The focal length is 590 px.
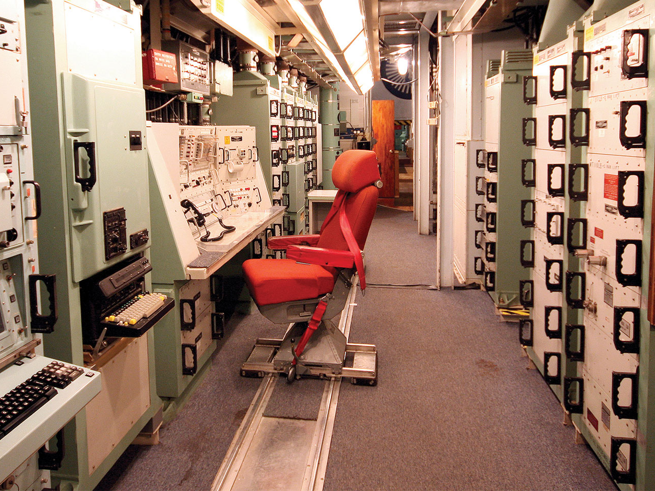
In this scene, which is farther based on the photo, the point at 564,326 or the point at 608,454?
the point at 564,326

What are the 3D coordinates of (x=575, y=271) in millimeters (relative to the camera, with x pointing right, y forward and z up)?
(1171, 2775, -123)

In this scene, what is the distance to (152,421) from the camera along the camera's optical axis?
2.90 m

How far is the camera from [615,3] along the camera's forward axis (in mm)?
2431

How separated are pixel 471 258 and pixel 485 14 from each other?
2.33 meters

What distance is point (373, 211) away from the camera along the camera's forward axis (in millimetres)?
3614

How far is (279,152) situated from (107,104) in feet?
12.7

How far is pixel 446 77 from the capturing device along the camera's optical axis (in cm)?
582

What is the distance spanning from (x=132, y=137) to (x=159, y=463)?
1497mm

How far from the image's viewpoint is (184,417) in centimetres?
316

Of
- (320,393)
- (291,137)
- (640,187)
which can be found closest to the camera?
(640,187)

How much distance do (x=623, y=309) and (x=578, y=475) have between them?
881 mm

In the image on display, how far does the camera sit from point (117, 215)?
2.43m

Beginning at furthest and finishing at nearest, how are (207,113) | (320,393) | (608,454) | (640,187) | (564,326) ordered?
1. (207,113)
2. (320,393)
3. (564,326)
4. (608,454)
5. (640,187)

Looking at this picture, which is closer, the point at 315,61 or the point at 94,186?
the point at 94,186

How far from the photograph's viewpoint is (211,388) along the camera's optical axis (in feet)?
11.6

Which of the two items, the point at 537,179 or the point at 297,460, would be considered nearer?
the point at 297,460

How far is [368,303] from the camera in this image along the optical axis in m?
5.38

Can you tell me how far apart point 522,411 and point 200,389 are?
1.86 meters

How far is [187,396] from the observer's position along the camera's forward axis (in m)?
3.36

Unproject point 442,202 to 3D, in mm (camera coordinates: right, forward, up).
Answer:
(1138, 5804, 430)

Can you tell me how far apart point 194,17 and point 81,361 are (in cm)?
298

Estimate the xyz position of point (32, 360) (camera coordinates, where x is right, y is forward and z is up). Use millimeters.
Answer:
(-921, 1822, -362)
